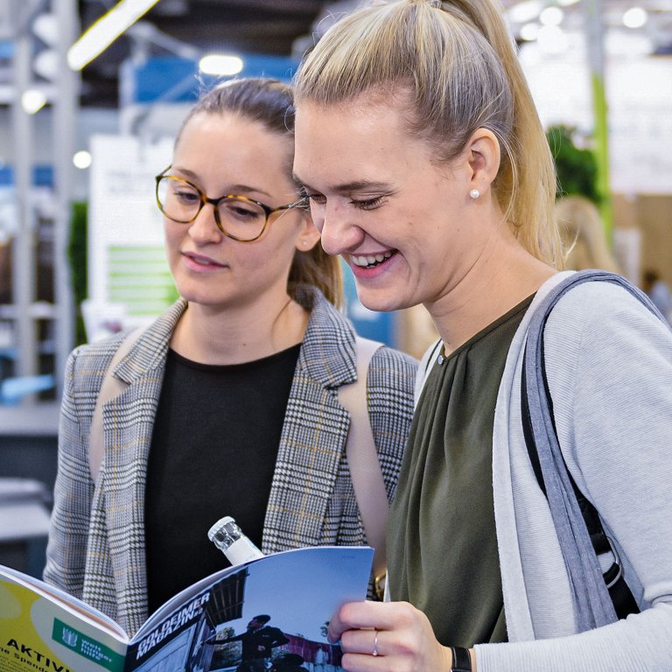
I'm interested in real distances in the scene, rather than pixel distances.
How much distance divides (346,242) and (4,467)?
130 inches

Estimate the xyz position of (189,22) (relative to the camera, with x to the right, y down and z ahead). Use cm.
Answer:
(-182, -390, 1112)

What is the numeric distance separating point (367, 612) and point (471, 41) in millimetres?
794

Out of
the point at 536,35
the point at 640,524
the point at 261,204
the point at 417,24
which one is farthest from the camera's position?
the point at 536,35

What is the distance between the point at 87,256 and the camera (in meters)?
6.69

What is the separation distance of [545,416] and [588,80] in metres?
4.82

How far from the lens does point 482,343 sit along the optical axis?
4.19 feet

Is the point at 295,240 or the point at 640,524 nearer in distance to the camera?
the point at 640,524

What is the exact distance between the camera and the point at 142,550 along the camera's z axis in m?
1.69

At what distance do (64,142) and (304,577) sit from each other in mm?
6648

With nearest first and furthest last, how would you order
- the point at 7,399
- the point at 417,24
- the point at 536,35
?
the point at 417,24, the point at 536,35, the point at 7,399

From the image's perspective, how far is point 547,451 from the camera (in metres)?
1.06

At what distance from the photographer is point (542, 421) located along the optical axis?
107 cm

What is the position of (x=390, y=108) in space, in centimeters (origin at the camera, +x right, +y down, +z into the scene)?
(7, -30, 120)

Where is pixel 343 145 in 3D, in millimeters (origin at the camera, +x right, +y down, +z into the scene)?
(10, -251, 1181)

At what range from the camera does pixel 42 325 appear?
43.9 feet

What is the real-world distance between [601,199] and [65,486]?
392 centimetres

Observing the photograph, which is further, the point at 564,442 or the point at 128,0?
the point at 128,0

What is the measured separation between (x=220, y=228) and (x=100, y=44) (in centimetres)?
530

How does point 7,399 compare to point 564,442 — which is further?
point 7,399

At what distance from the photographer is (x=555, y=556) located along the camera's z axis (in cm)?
105

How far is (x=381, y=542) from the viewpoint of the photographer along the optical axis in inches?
68.2

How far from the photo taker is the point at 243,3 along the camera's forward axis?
34.3ft
